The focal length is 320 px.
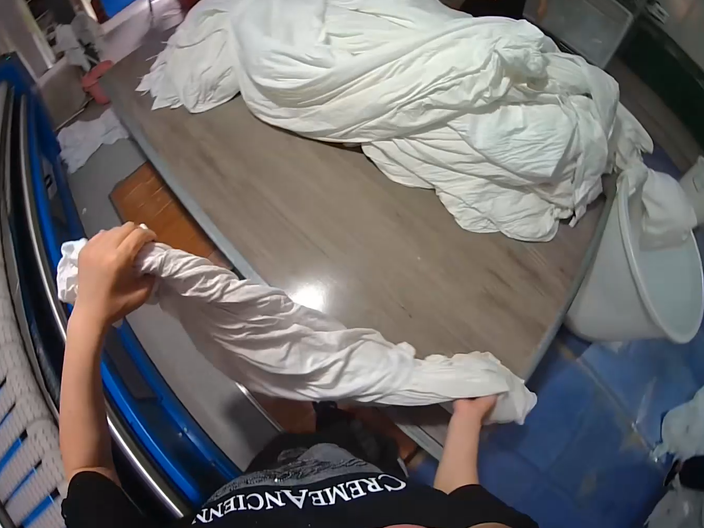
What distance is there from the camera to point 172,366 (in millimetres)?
1240

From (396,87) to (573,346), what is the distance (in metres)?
1.539

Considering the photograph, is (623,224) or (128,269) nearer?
(128,269)

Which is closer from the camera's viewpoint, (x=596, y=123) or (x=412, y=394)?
(x=412, y=394)

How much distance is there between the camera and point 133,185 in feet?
5.112

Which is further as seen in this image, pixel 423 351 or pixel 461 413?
pixel 423 351

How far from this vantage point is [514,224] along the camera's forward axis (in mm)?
954

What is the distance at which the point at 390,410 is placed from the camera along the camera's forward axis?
2.610ft

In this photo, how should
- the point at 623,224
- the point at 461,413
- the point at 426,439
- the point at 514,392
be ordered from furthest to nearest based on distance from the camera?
the point at 623,224
the point at 426,439
the point at 514,392
the point at 461,413

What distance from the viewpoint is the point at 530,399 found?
0.715m

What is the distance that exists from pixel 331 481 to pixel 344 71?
96.4 centimetres

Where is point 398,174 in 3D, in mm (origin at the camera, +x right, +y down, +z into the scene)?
(148, -286, 997)

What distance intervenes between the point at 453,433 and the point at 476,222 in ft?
2.149

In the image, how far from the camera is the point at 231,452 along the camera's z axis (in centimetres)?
111.6

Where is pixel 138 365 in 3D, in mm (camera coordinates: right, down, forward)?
(-872, 421, 1056)

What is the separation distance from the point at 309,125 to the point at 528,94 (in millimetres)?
694

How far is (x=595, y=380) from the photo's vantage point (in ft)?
4.472

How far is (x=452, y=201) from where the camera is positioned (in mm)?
973

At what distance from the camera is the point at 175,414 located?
1.067 meters

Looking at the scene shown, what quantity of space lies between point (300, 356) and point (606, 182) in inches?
59.44

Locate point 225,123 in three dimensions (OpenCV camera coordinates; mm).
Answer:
(-480, -528, 1069)

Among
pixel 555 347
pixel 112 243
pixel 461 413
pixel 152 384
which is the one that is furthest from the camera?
pixel 555 347

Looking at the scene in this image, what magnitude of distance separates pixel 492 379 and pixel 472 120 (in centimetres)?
70.3
